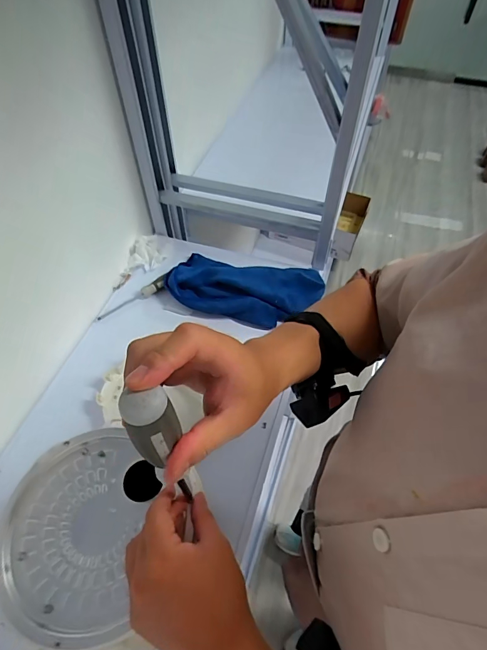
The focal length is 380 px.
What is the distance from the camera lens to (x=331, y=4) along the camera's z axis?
1620 millimetres

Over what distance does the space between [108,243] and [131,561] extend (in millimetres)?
695

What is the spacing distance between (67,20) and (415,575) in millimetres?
800

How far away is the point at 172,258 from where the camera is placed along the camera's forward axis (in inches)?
33.74

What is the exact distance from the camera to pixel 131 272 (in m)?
0.842

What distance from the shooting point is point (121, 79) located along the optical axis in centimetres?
67.7

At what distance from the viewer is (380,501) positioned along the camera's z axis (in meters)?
0.289

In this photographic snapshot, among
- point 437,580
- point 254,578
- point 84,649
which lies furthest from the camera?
point 254,578

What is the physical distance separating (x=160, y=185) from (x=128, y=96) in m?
0.202

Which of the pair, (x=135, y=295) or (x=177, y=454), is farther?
(x=135, y=295)

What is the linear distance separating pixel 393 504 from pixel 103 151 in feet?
2.614

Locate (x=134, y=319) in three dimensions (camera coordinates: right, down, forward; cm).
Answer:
(-21.9, -1.2, 76.8)

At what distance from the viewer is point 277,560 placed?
1.366m

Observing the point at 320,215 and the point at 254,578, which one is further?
the point at 254,578

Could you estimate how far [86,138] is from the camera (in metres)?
0.751

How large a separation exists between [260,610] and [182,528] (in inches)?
45.41

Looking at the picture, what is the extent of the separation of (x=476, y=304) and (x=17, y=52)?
2.558ft

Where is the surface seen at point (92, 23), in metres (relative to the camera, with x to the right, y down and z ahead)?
(-0.233, -0.467, 0.593)

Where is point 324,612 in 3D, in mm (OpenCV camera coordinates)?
(73, 258, 343)

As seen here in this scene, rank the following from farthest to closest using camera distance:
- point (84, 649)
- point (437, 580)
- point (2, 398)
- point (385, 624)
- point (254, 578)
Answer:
point (254, 578), point (2, 398), point (84, 649), point (385, 624), point (437, 580)

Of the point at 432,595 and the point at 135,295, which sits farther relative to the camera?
the point at 135,295

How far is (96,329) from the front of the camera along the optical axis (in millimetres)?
750

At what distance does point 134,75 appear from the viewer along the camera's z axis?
2.237 ft
